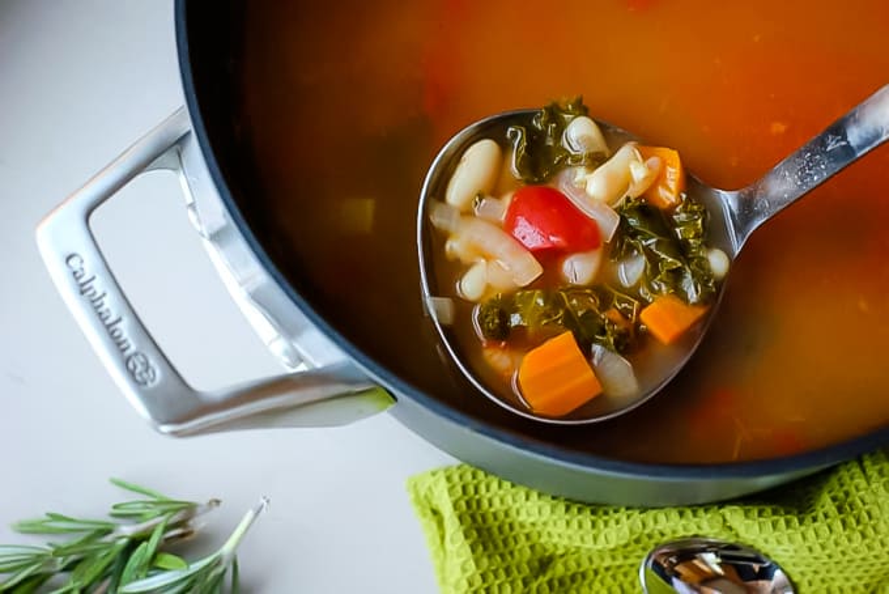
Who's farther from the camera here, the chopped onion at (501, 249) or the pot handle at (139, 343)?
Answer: the chopped onion
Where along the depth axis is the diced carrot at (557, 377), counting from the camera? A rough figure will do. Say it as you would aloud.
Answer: forty-six centimetres
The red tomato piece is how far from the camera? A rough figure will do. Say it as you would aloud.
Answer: forty-seven centimetres
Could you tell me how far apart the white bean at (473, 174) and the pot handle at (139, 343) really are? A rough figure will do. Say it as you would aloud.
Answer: twelve centimetres
